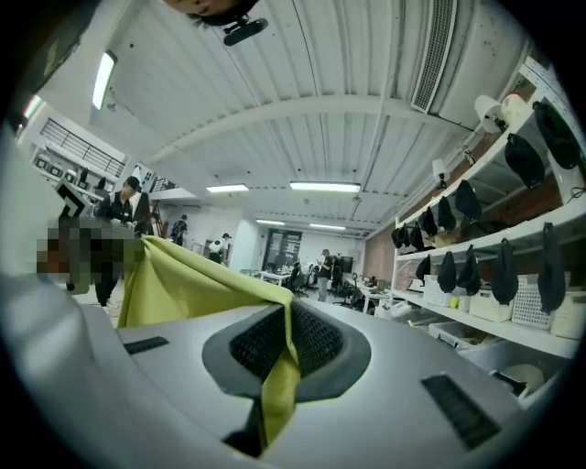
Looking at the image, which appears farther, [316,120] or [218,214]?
[218,214]

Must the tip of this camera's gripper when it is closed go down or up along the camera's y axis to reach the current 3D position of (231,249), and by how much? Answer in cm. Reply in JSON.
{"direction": "down", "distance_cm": 59.0}

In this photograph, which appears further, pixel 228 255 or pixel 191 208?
pixel 191 208

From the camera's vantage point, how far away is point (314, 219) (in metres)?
4.973

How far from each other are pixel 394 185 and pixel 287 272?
11.792ft

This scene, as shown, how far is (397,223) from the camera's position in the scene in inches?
63.93

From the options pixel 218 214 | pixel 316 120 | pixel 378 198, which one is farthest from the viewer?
pixel 218 214

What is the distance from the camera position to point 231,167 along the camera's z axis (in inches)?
107.74

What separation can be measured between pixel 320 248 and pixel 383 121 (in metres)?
4.652

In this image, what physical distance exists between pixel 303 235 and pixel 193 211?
4803 mm

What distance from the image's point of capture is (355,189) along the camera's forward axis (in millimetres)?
2100

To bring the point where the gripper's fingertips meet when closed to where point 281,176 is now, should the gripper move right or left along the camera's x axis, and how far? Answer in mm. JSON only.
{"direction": "left", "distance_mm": 228}

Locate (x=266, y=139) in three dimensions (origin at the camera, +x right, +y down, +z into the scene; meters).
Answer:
(-0.396, -1.424, 1.898)

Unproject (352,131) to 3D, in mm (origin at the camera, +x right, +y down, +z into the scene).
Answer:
(771, -1296, 1482)

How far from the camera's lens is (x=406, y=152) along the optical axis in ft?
4.914

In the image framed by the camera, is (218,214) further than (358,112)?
Yes

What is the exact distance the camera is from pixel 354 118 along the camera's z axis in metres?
1.292

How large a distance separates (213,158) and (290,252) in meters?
4.048

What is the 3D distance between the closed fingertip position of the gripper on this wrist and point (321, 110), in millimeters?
1665

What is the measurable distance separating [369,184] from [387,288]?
219.4cm

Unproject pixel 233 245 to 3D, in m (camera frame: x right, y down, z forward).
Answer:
(-2.078, 0.515, 4.681)

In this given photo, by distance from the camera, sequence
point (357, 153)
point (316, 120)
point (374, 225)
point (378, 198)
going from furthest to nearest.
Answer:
1. point (374, 225)
2. point (378, 198)
3. point (357, 153)
4. point (316, 120)

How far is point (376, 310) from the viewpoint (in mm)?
2032

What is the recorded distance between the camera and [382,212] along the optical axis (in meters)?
3.505

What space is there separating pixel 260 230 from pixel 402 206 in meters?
4.867

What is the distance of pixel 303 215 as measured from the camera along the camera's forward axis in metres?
5.093

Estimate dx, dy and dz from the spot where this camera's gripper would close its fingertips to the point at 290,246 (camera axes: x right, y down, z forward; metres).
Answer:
(-0.063, 0.553, 5.296)
